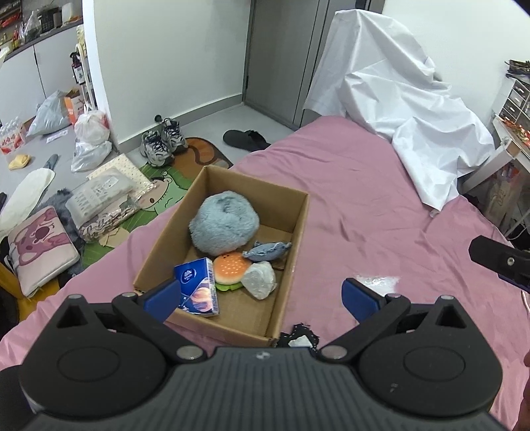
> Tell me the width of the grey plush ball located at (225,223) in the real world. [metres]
About 0.092 m.
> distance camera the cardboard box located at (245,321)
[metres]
It's roughly 0.299 m from the lens.
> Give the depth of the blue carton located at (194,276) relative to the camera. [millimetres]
The depth is 295 mm.
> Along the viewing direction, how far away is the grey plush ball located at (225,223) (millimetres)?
Somewhere near 303 mm.
